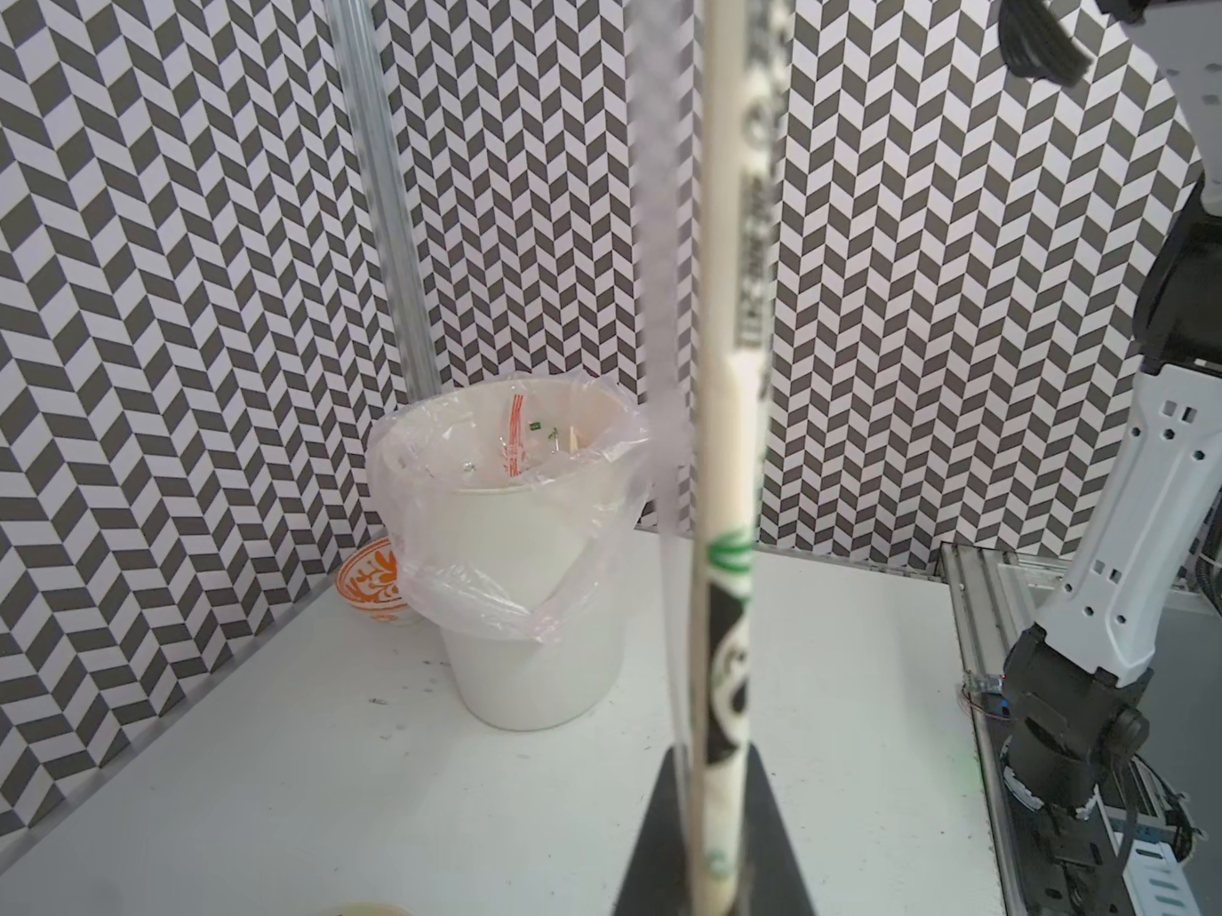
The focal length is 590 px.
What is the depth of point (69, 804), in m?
0.470
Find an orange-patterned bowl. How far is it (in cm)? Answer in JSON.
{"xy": [365, 580], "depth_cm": 60.4}
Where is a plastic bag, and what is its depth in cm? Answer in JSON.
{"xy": [490, 506], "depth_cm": 39.5}
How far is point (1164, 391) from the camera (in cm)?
34.9
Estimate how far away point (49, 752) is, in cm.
45.5
